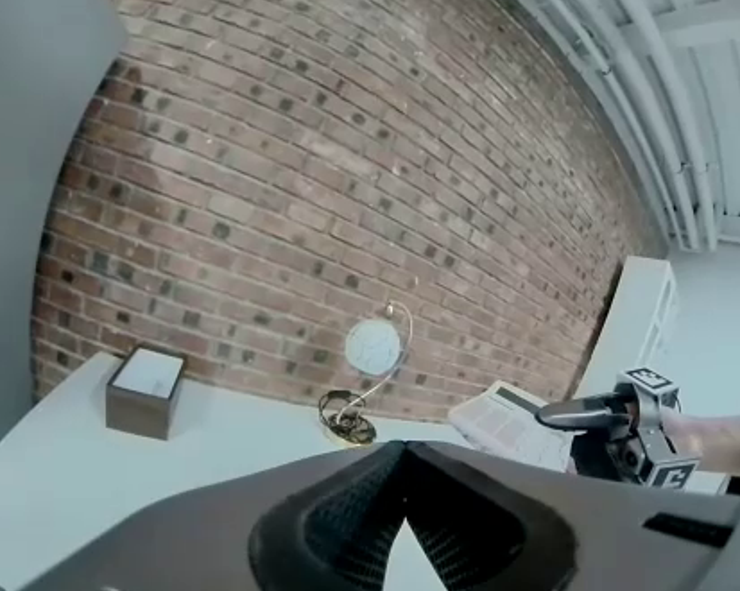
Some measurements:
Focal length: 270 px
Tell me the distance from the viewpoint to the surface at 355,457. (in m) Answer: 0.090 meters
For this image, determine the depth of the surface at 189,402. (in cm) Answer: 57.6 centimeters
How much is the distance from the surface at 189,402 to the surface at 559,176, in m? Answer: 1.525 meters
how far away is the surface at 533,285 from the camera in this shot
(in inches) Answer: 39.9 inches
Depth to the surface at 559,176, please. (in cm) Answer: 95.7 centimeters
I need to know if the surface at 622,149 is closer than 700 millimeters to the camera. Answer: No
